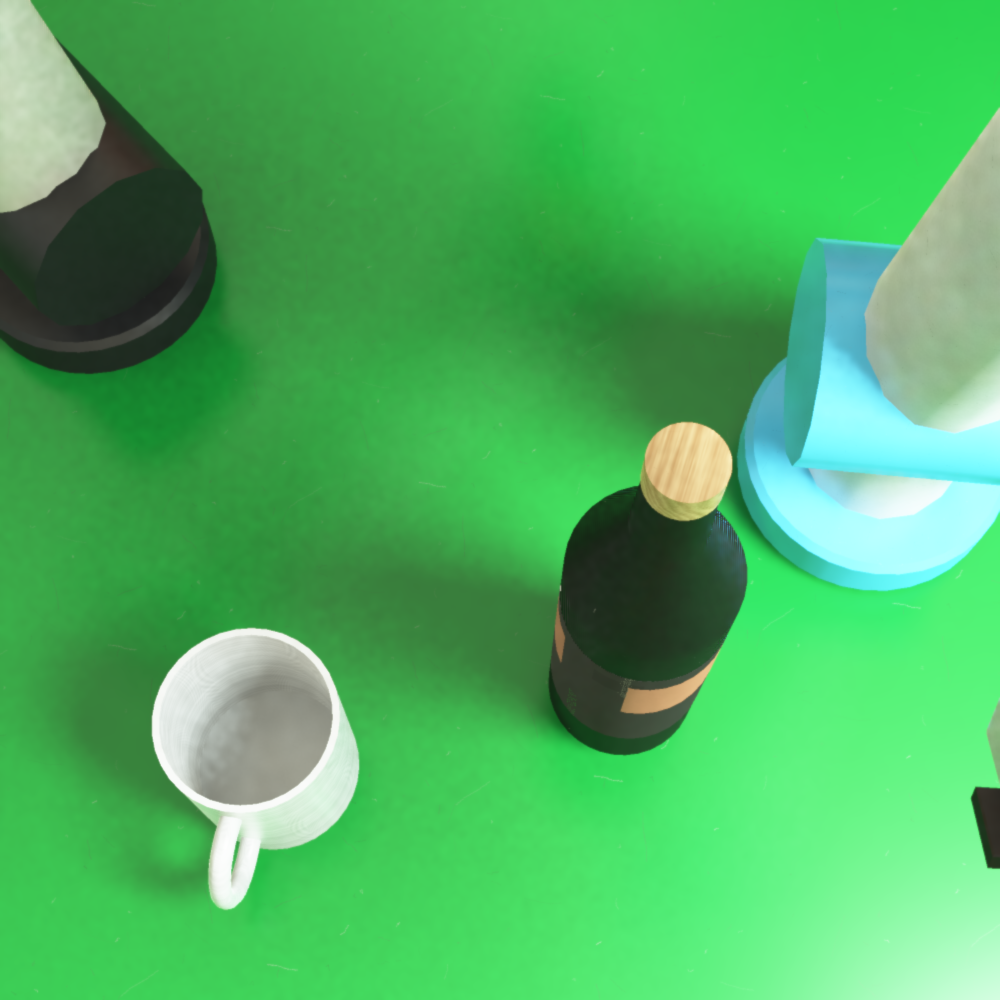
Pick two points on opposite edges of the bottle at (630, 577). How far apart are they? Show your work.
Real span ≈ 7.4 cm
Edge pixels: (567, 546), (730, 628)
Apparent span = √((730 - 567)² + (628 - 546)²) = 182 px
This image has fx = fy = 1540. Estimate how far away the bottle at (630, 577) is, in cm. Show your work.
Depth = focal length × real span / apparent span = 1540 × 7.4 / 182 = 62.6 cm
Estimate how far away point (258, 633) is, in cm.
70.4
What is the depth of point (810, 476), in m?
0.81
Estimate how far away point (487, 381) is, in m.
0.87
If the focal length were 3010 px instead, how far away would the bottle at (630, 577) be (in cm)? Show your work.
Depth = focal length × real span / apparent span = 3010 × 7.4 / 182 = 122.4 cm
